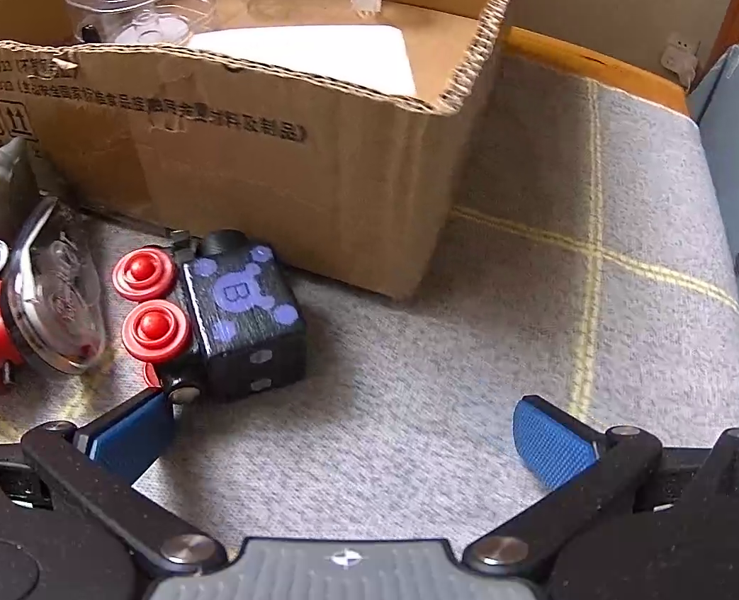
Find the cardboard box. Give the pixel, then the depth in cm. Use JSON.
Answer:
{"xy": [222, 129], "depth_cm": 14.0}

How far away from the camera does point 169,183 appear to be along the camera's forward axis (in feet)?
0.541

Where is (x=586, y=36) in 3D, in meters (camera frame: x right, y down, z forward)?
(0.532, -0.628, 1.086)

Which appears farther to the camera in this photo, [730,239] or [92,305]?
[730,239]

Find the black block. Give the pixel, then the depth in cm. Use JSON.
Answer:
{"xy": [244, 313], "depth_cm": 14.2}

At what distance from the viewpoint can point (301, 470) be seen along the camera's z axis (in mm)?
144

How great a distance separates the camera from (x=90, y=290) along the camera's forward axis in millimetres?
161

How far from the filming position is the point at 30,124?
164mm

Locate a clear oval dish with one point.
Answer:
[59, 299]

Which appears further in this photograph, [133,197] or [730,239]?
[730,239]

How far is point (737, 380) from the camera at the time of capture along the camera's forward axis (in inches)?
6.67

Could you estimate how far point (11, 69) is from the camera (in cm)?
14.3

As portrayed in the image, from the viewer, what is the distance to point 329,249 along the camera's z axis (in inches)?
6.52

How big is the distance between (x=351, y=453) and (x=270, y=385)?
31 millimetres

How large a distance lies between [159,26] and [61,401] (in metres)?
0.190

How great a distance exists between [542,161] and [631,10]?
1.102m

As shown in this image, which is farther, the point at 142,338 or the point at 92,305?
the point at 92,305

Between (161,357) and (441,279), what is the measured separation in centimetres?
10.2

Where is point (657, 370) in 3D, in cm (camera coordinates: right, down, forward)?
(10.5, 2.6, 17.1)

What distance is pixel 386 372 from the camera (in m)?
0.165
